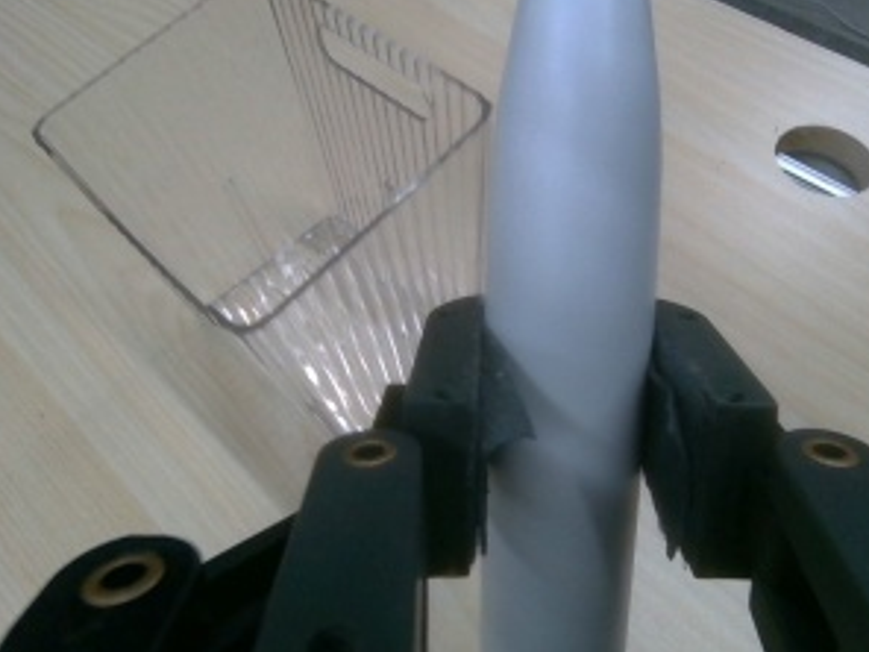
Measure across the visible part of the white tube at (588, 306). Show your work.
True size: about 2.4 cm
Edge pixels: (484, 302), (651, 309)
Size in the image = sqrt((651 - 484)^2 + (309 - 302)^2) = 167 px
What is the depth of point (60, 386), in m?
0.260
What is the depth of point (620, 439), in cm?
9.0
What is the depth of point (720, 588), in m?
0.217
